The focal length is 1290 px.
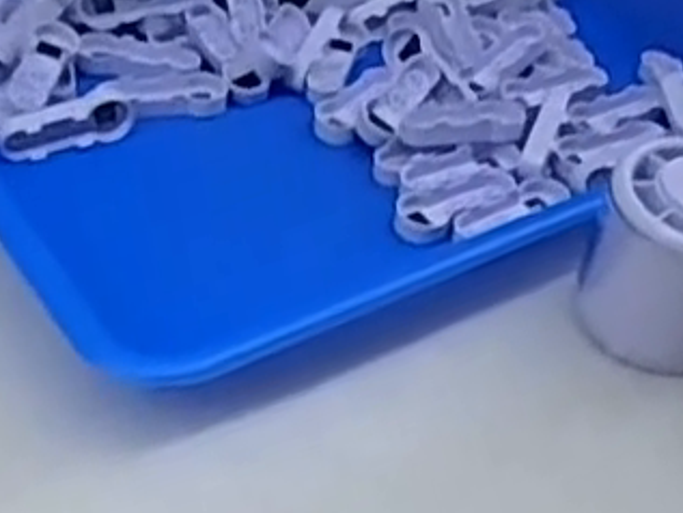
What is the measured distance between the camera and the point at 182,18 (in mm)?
531

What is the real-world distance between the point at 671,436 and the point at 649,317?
1.78 inches

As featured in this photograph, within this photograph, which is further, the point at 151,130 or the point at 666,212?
the point at 151,130

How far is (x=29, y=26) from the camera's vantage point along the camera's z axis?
1.662 ft

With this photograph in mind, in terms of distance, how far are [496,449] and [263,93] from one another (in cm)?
19.0

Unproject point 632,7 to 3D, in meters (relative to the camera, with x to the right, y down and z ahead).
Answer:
(0.134, -0.115, 0.597)

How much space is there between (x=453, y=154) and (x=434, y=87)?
0.042m

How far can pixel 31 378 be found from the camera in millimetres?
403

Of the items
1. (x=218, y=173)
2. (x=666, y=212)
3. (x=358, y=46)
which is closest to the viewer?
(x=666, y=212)

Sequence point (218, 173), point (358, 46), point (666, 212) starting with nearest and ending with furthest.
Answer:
point (666, 212) < point (218, 173) < point (358, 46)

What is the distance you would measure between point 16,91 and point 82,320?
14.0 cm

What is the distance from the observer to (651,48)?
22.61 inches

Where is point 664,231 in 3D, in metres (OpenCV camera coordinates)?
(0.100, -0.008, 0.404)

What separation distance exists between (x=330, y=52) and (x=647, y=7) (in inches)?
6.28

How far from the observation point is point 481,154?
49.5 cm

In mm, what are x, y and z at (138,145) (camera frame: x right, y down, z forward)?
(-77, -42, 485)

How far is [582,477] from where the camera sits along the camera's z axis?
39.1 cm

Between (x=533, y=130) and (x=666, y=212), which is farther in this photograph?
(x=533, y=130)

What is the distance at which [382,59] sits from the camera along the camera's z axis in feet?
1.758

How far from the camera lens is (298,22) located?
0.536 metres

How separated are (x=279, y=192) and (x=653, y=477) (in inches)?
6.73

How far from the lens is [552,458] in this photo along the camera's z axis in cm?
39.5
